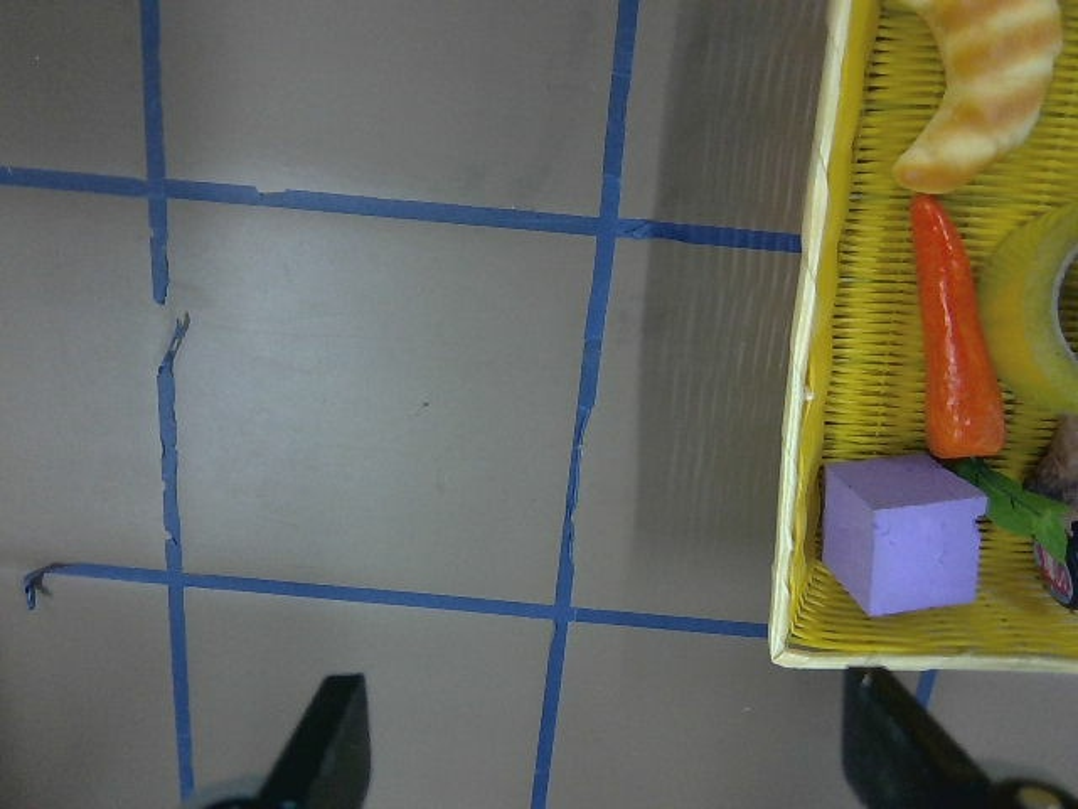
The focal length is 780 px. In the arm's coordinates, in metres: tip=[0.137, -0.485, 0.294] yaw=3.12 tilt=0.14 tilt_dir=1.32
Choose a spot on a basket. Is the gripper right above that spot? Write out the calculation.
Basket: pixel (854, 388)
Where the gripper would land: (581, 386)
Error right in the picture ~ 0.153 m
Error up in the picture ~ -0.001 m
Picture right, in the arm's axes = (cos(yaw), sin(yaw)) = (cos(3.12), sin(3.12)) = (-1.000, 0.022)
Picture up, in the arm's axes = (-sin(yaw), cos(yaw)) = (-0.022, -1.000)
Move = error right * picture right + error up * picture up = 0.153 * (-1.000, 0.022) + (-0.001) * (-0.022, -1.000) = (-0.153, 0.004) m
New position = tip + move = (0.137, -0.485) + (-0.153, 0.004) = (-0.016, -0.481) m
Distance to move = sqrt((-0.153)**2 + 0.004**2) = 0.153 m
Lined up (within 0.02 m)? 0.153 >= 0.02, so no
